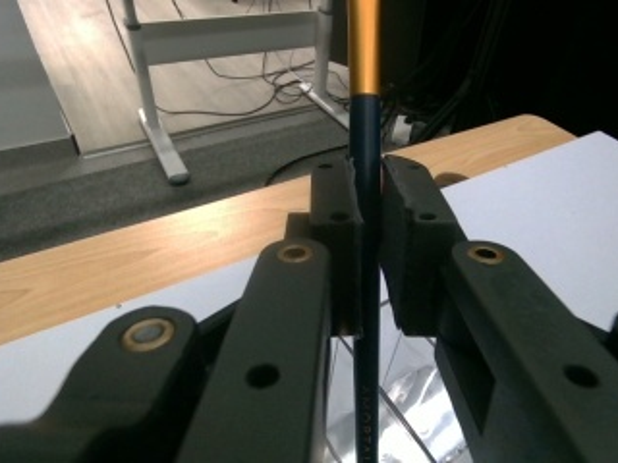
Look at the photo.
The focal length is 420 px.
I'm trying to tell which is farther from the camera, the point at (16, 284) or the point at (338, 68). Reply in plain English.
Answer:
As for the point at (16, 284) and the point at (338, 68), the farther away is the point at (338, 68).
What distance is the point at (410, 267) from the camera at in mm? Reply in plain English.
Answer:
The camera depth at the point at (410, 267) is 86mm.
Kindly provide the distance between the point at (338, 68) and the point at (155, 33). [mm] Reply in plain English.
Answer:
The distance from the point at (338, 68) to the point at (155, 33) is 1051mm.
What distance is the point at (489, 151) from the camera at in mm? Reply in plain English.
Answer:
From the viewpoint of this photo, the point at (489, 151) is 514mm away.
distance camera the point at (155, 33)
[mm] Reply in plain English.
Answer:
By my estimate, the point at (155, 33) is 1401mm from the camera.
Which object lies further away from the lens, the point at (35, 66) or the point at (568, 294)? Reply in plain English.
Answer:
Seen from the camera, of the point at (35, 66) and the point at (568, 294) the further one is the point at (35, 66).
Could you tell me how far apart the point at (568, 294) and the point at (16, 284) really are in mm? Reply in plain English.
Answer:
The distance from the point at (568, 294) to the point at (16, 284) is 426mm.
